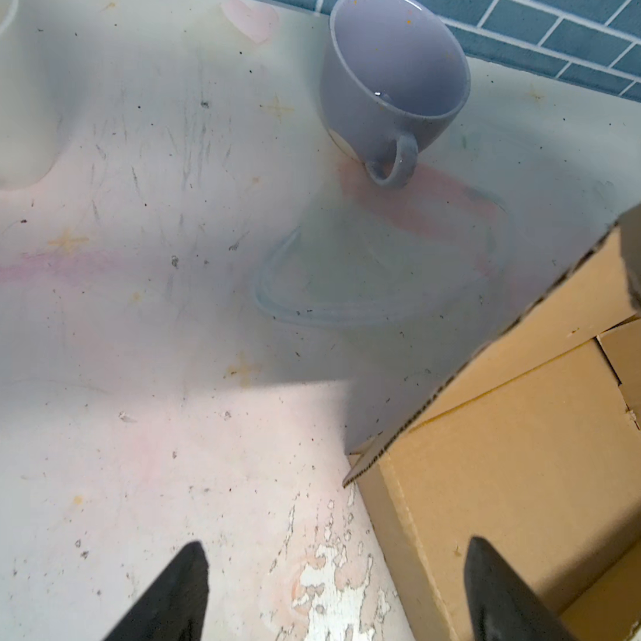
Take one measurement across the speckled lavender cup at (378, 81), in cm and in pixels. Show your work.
Physical span ≈ 12.8 cm
Edge pixels: (335, 140), (431, 12)
Apparent span = √((431 − 335)² + (140 − 12)²) = 160 px
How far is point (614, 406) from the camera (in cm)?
35.3
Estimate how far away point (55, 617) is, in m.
0.200
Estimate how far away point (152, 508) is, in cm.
22.7
